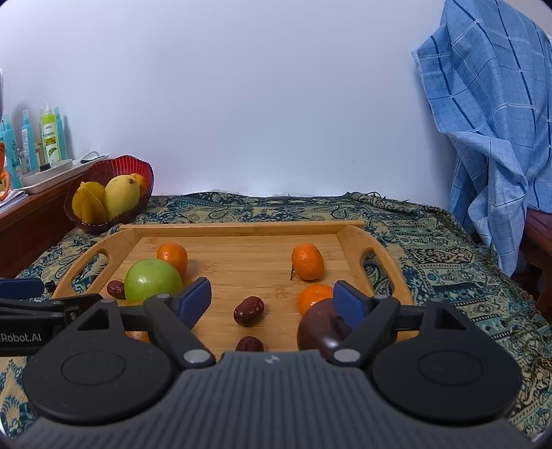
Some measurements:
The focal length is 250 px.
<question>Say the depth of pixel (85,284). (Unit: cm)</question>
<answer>Looks like 27.1 cm.</answer>
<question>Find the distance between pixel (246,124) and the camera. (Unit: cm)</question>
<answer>Estimated at 61.3 cm.</answer>
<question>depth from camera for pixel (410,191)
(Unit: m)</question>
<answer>0.644 m from the camera.</answer>
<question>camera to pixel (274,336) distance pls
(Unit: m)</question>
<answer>It's about 0.210 m away.</answer>
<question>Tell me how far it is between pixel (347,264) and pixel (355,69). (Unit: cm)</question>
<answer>About 49.2 cm, straight-line.</answer>
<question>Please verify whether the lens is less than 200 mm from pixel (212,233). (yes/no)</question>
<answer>no</answer>
